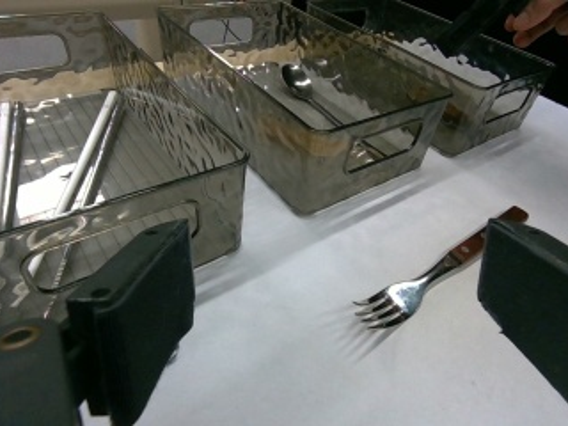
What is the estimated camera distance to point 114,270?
71 mm

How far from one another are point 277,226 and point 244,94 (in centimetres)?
10.5

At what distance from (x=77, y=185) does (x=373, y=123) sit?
0.219m

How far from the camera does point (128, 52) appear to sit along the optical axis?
0.326 m

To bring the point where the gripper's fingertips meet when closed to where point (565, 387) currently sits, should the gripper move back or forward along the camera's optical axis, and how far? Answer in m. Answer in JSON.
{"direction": "back", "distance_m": 0.041}

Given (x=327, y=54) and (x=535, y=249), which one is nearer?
(x=535, y=249)

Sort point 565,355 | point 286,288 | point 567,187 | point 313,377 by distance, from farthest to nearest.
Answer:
point 567,187 → point 286,288 → point 313,377 → point 565,355

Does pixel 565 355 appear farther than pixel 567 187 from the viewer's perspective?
No

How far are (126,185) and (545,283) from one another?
0.286 metres

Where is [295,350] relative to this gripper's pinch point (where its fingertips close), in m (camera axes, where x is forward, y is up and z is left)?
(0.104, -0.070, 0.010)

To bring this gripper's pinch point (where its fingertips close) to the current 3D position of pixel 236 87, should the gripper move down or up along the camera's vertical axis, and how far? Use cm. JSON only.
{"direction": "up", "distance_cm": 10.6}

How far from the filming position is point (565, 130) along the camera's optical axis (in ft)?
1.517

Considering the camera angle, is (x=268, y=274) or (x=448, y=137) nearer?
(x=268, y=274)

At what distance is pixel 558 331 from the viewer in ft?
0.237

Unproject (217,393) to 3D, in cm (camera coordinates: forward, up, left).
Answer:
(19.6, -9.1, 3.3)

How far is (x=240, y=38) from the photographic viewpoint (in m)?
0.463

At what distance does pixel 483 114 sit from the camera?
1.186 ft

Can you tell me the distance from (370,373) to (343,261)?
8.0 cm

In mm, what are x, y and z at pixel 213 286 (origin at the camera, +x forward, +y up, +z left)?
(243, -46, 43)

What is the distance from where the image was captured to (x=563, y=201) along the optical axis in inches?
13.72

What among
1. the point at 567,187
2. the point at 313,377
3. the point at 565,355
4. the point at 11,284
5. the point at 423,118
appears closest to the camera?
the point at 565,355

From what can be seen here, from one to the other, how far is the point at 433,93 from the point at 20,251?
311 mm

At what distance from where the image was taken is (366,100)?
15.64 inches

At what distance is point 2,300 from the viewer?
0.592 ft

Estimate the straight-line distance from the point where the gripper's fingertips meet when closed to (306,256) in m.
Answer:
0.158

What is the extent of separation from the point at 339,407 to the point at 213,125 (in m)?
0.177

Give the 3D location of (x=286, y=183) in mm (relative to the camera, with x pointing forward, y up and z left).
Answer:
(293, 22, -2)
